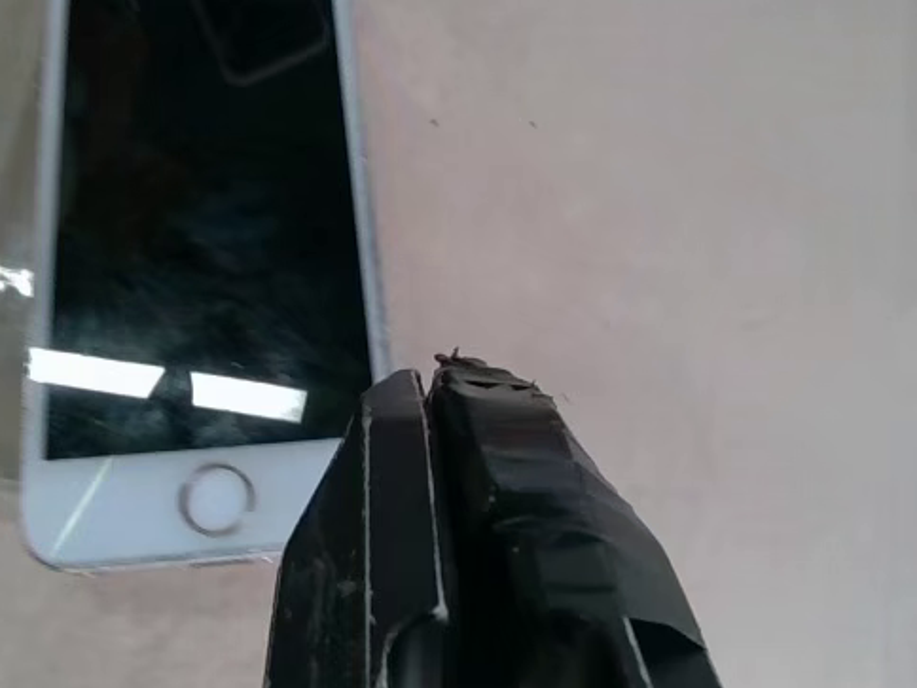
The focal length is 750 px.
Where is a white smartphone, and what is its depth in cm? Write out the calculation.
Location: (205, 347)
Opposite edges: (36, 247), (374, 247)
Apparent size = 374 - 36 = 338 px
Physical size ≈ 5.7 cm
Distance = focal length × physical size / apparent size = 750 × 5.7 / 338 = 12.6 cm
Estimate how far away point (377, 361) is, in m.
0.128
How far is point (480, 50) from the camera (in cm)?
17.4
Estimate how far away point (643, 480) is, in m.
0.147
